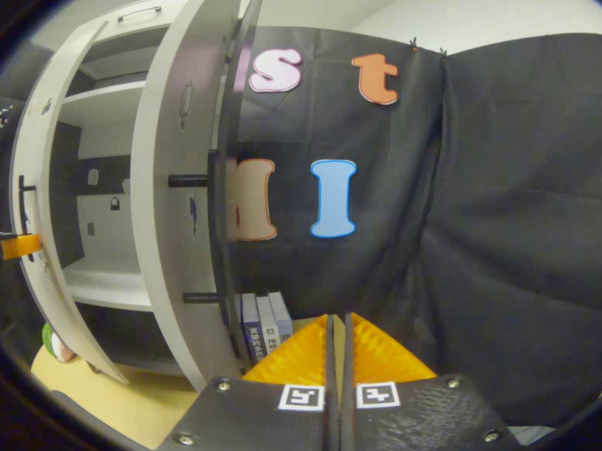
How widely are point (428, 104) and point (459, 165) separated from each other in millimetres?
328

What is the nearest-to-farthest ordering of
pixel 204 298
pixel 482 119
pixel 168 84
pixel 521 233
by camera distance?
pixel 168 84
pixel 204 298
pixel 521 233
pixel 482 119

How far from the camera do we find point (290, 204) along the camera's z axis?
0.857 meters

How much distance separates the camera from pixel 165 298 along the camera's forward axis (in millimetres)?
139

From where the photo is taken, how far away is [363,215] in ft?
2.985

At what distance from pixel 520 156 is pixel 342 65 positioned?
75.8cm

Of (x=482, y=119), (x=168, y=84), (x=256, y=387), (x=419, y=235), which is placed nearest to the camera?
(x=256, y=387)

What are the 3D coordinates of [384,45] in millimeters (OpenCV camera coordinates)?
(328, -886, 767)

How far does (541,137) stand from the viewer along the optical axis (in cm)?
46.0

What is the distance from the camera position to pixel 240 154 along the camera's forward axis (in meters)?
0.791

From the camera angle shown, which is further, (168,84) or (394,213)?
(394,213)

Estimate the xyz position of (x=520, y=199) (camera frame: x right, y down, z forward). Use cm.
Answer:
(69.2, -8.5, 56.6)

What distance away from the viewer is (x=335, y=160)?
2.772 feet

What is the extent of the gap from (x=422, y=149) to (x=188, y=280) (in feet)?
3.159

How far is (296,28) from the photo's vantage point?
0.723 meters

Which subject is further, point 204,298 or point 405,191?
point 405,191

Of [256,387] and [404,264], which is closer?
[256,387]

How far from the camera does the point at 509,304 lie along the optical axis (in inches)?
23.39

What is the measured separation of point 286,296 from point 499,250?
0.803 metres

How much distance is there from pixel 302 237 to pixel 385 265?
0.397 meters

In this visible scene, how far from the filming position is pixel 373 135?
0.849 metres

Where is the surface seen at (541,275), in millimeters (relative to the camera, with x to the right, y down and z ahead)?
(720, 194, 480)

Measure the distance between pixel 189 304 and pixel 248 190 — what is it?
662 millimetres
